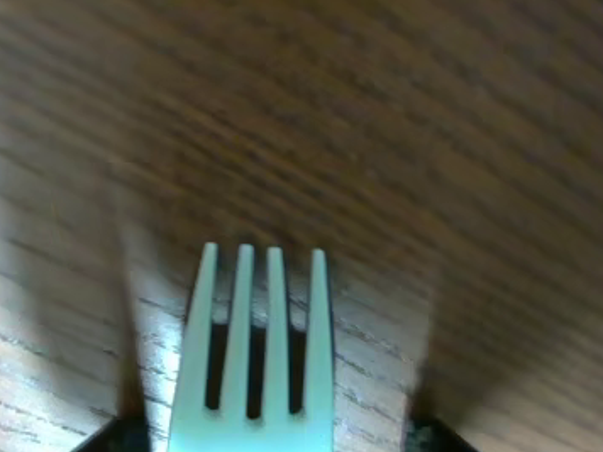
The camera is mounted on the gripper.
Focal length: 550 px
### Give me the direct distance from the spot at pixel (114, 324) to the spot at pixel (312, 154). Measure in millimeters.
My estimate is 40 mm.

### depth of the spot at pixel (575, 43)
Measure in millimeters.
It's roughly 72 mm from the lens.

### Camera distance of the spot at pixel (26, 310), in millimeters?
Its depth is about 82 mm.

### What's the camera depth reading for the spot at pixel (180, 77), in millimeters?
70 mm, roughly.

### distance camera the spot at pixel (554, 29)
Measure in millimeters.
About 71 mm from the camera.

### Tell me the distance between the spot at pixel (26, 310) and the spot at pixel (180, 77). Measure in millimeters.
Around 43 mm, point to point.

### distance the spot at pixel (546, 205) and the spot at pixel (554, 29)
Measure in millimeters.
Around 24 mm, point to point.

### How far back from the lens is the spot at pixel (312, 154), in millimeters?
75 mm.

